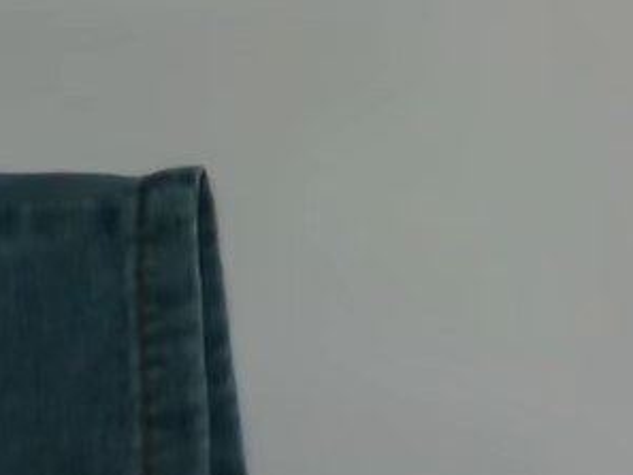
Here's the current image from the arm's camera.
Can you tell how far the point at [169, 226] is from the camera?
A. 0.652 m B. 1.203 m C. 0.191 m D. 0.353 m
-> D. 0.353 m
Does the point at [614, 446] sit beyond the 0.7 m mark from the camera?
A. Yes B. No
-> B. No
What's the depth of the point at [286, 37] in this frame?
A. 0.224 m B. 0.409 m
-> B. 0.409 m
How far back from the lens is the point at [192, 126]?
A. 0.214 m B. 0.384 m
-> B. 0.384 m
